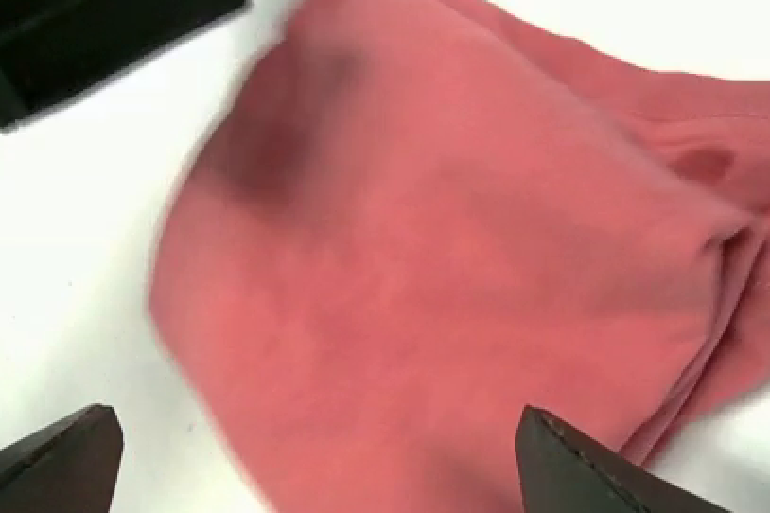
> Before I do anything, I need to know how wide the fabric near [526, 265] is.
0.214 m
